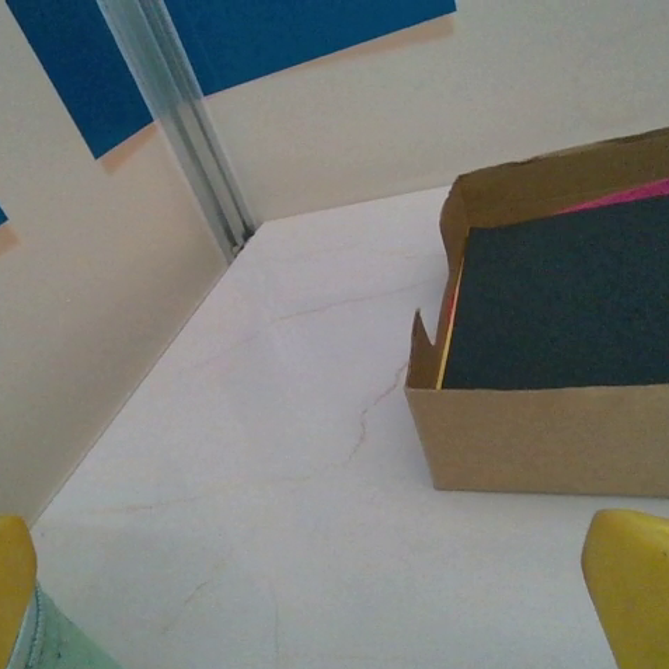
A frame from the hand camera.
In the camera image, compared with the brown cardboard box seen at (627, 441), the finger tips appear lower.
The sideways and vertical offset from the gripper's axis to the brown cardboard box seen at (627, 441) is 0.11m right and 0.04m down.
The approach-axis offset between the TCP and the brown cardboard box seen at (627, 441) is 0.08m.
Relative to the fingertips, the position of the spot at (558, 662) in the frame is lower.
